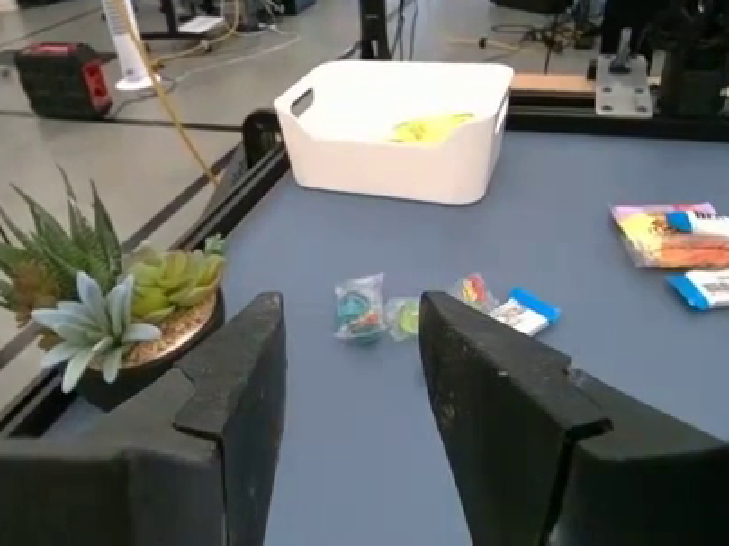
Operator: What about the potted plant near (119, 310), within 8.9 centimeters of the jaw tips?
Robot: No.
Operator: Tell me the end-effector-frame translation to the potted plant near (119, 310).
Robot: 9.9 centimeters to the left / 7.8 centimeters down / 15.4 centimeters forward.
